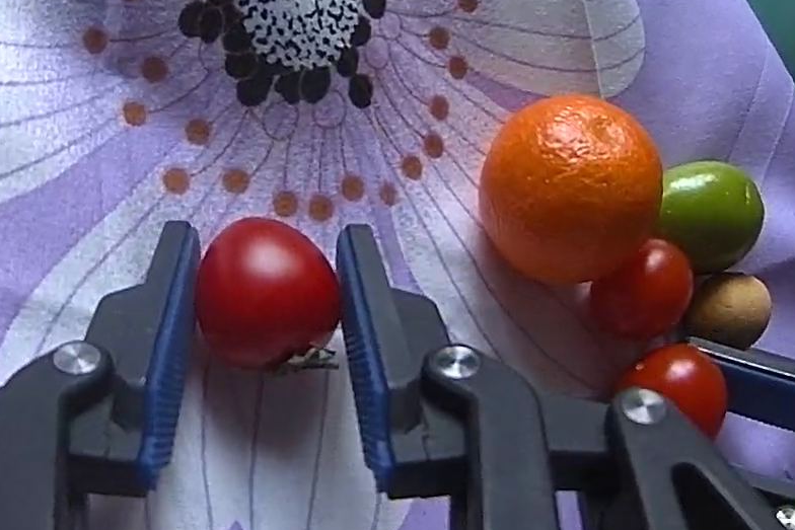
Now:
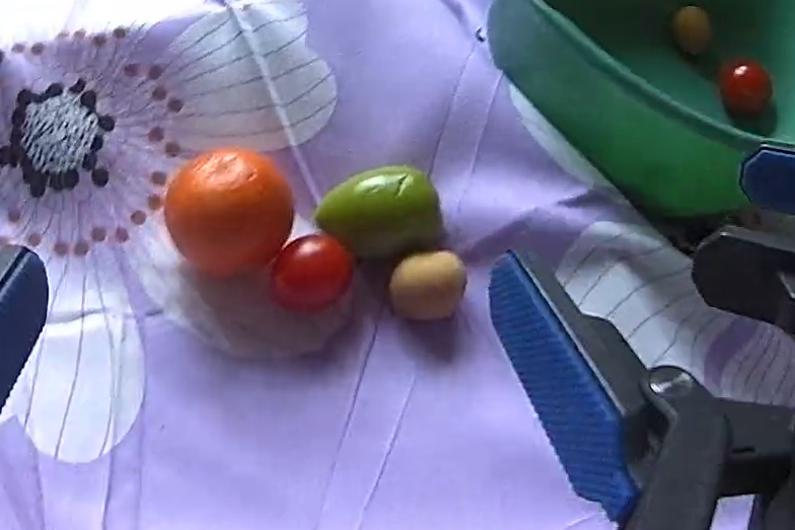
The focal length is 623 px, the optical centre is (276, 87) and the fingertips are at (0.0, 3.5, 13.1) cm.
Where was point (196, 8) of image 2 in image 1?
out of view
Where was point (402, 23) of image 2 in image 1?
out of view
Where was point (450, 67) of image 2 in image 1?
[754, 49]
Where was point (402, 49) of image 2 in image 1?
[706, 8]
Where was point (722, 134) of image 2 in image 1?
out of view
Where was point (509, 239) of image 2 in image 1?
[794, 270]
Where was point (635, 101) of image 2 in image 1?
out of view
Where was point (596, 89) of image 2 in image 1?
out of view
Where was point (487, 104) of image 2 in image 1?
[787, 106]
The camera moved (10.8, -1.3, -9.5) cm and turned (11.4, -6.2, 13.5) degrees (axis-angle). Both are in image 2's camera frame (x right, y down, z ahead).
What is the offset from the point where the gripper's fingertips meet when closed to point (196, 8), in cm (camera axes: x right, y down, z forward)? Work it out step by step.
Same point in image 1: out of view, so can't triangulate
Estimated depth ≈ 27.5 cm
Right of the camera = (x − centre x) × depth / focal length = (196 − 276) × 27.5 / 623 = -3.5 cm
Down from the camera = (y − centre y) × depth / focal length = (8 − 87) × 27.5 / 623 = -3.5 cm
From the fingertips = (right, down, depth) − fingertips = (-3.5, -3.5, 27.5) − (0.0, 3.5, 13.1) = (-3.5, -7.0, 14.4) cm
Is that point where the fingertips would close? no
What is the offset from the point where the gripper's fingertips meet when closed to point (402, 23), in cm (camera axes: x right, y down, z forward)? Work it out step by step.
Same point in image 1: out of view, so can't triangulate
Estimated depth ≈ 27.0 cm
Right of the camera = (x − centre x) × depth / focal length = (402 − 276) × 27.0 / 623 = 5.5 cm
Down from the camera = (y − centre y) × depth / focal length = (23 − 87) × 27.0 / 623 = -2.8 cm
From the fingertips = (right, down, depth) − fingertips = (5.5, -2.8, 27.0) − (0.0, 3.5, 13.1) = (5.5, -6.3, 13.9) cm
Is that point where the fingertips would close? no
